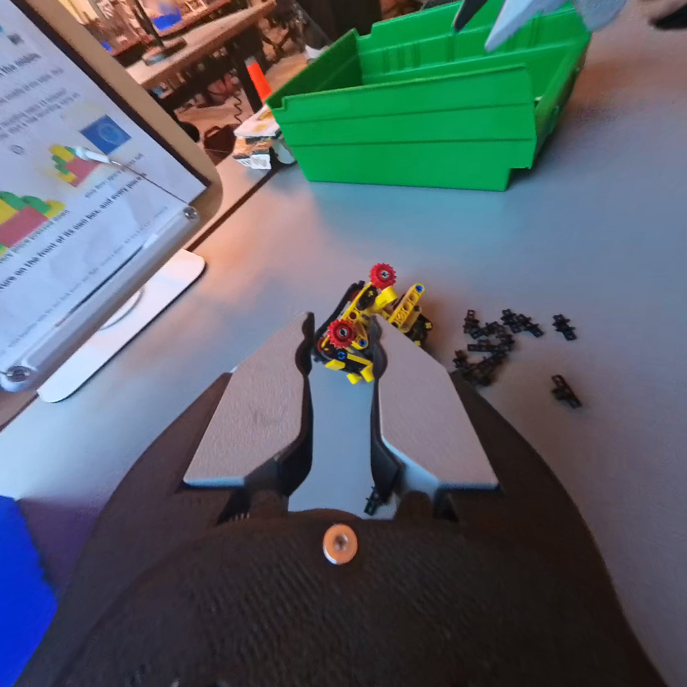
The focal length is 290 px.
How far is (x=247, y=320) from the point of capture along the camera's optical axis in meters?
0.291

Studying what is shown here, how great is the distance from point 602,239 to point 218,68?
2.086 metres

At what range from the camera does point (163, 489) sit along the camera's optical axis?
62 millimetres

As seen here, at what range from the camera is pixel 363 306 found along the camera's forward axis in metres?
0.178

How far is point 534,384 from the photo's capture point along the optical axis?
0.183 m

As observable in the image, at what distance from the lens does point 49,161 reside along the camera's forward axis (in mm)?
239

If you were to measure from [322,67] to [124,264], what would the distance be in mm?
363

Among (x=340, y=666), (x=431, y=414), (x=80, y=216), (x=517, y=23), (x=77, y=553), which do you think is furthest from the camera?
(x=80, y=216)

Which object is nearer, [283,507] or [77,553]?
[283,507]

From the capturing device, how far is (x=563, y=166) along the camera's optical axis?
0.934 ft

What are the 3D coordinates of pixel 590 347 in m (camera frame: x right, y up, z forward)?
(0.159, -0.003, 0.186)

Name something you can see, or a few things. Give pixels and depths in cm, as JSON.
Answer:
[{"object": "green plastic bin", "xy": [409, 122], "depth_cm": 27.6}, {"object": "grey table", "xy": [520, 253], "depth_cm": 24.2}, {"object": "printed instruction sheet", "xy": [85, 193], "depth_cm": 25.1}]

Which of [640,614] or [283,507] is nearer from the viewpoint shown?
[283,507]

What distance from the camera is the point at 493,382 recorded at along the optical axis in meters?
0.191

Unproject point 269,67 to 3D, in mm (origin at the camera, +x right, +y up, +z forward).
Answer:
(-1015, 3809, 3977)

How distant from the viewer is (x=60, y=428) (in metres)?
0.278

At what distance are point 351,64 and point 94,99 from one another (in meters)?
0.341

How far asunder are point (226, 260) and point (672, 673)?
17.26 inches
